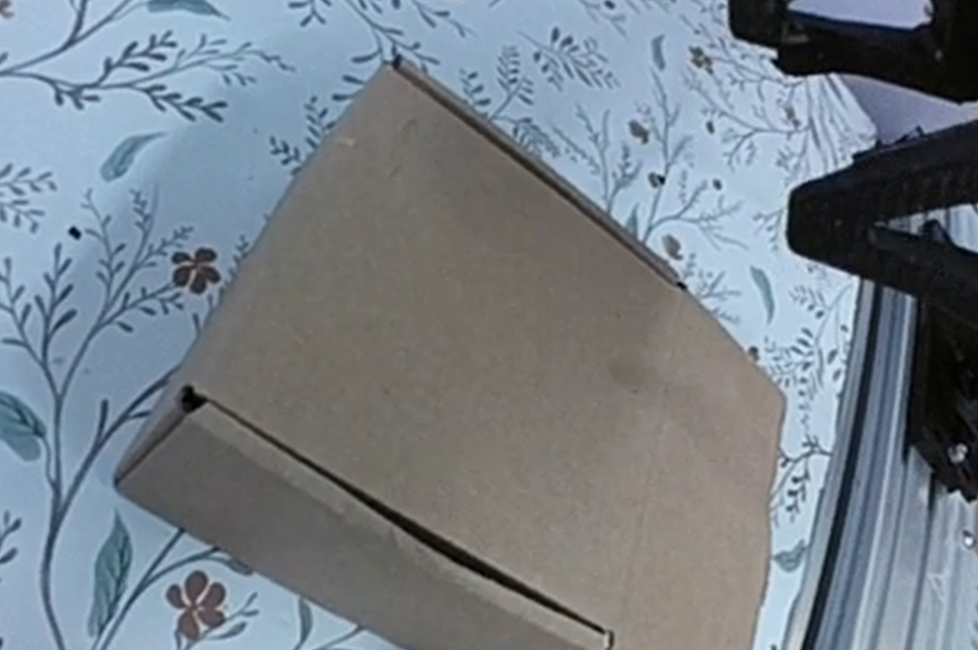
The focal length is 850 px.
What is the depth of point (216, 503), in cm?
17.0
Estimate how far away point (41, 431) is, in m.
0.186
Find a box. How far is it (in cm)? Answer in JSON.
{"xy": [453, 413], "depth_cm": 17.1}
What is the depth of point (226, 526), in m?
0.179
